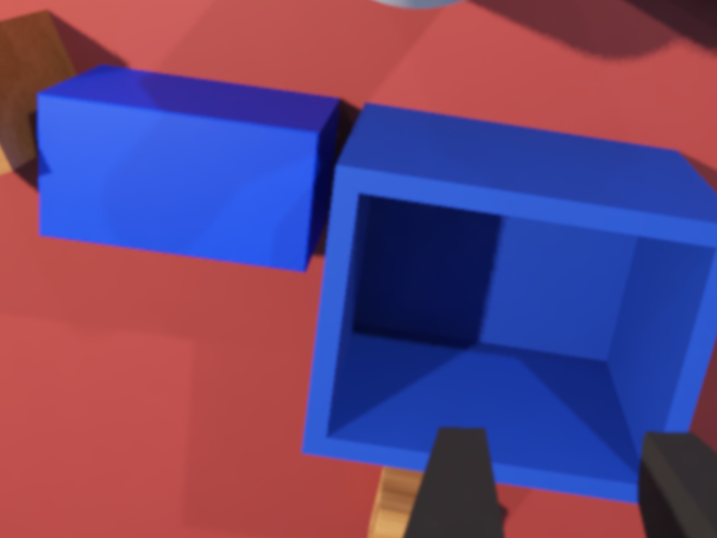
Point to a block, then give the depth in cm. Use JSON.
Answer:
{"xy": [186, 165], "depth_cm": 28.1}

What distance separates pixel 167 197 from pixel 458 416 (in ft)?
0.406

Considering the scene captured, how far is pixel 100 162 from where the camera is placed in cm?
28.4

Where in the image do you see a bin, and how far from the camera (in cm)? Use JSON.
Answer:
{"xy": [514, 298], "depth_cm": 34.4}

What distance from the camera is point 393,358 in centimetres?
33.3

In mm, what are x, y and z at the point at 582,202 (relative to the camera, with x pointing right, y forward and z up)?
(64, 242, 19)

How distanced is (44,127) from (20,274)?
0.105 meters

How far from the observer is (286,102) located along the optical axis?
30.5cm

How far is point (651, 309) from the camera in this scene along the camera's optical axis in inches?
11.74

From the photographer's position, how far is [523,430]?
0.977 ft

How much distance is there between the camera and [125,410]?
1.271 ft

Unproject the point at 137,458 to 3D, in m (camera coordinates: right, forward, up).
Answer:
(-0.098, 0.397, -0.084)

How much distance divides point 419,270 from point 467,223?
28 millimetres

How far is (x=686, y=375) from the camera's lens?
26.0cm

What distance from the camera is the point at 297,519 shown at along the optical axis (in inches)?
15.81
